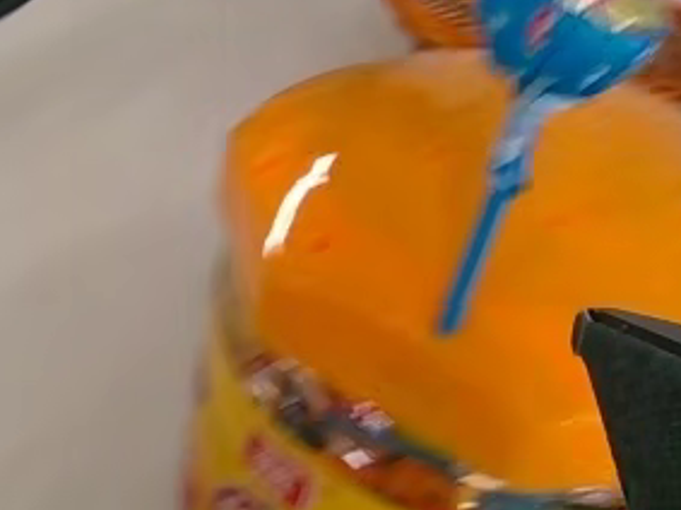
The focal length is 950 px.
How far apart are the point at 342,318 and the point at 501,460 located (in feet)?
0.130

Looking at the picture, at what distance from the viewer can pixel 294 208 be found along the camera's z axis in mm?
201

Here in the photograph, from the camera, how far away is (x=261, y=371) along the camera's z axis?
0.206 m

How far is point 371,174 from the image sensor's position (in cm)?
20.8

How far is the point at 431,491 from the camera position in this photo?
0.191 m

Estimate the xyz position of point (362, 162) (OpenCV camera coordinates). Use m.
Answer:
(0.004, -0.020, 0.211)

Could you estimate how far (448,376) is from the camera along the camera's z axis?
0.587ft

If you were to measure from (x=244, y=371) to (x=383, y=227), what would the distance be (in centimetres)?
4.7

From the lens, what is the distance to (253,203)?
8.06 inches

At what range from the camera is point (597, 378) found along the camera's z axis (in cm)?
10.4

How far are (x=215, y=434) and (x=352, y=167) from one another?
77mm

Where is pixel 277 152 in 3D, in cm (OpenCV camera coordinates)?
(-1.5, -2.3, 21.5)

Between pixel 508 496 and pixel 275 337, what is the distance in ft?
0.180

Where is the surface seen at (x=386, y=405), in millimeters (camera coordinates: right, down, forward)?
(8, 29, 187)

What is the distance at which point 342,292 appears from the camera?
18.8 cm

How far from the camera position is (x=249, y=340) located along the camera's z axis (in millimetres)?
208
